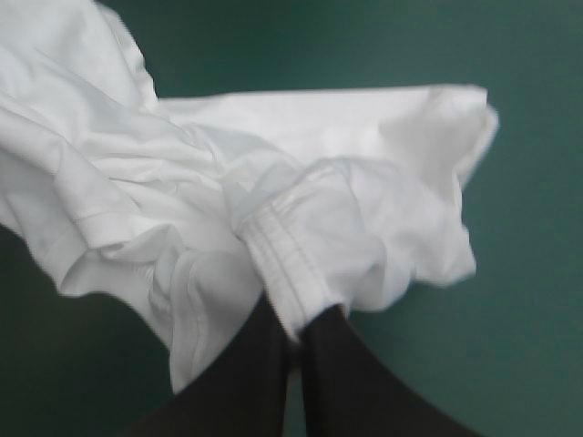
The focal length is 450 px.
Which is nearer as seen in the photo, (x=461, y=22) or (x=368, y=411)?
(x=368, y=411)

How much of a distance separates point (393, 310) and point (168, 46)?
0.33 meters

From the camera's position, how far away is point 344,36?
16.79 inches

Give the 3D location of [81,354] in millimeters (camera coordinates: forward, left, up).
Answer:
(388, 178, -134)

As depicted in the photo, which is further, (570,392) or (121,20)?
(121,20)

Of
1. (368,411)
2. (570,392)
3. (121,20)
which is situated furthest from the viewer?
(121,20)

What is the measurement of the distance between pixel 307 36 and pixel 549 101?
22.3 centimetres

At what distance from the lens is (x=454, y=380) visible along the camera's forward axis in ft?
1.17

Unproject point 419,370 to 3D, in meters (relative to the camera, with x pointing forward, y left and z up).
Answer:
(0.359, -0.102, -0.138)

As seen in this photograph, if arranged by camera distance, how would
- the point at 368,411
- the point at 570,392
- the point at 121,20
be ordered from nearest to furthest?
the point at 368,411 < the point at 570,392 < the point at 121,20

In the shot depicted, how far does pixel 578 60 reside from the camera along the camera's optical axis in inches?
15.62

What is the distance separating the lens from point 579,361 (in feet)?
1.15

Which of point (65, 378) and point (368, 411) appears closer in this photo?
point (368, 411)

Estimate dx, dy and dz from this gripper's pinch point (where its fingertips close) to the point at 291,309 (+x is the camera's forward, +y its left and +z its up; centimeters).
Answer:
(-2.1, 0.1, 0.7)

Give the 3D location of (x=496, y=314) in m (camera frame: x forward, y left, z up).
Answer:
(0.362, -0.165, -0.094)

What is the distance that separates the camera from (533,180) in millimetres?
381

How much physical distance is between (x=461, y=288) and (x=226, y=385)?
1.101 feet

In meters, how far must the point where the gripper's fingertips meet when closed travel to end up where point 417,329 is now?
0.28

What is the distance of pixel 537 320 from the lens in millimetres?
358

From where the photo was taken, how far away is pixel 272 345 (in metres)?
0.09

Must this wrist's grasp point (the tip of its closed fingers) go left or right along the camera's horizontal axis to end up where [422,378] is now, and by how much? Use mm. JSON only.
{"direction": "right", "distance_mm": 103}

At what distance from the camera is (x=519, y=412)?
1.135 ft

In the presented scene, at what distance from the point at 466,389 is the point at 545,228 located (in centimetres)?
14.4

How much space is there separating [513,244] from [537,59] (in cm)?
16.7

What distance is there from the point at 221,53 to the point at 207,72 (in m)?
0.02

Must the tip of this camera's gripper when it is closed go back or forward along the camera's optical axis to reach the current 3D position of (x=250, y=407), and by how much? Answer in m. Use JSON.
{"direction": "back", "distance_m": 0.057}

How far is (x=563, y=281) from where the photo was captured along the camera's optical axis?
0.36 m
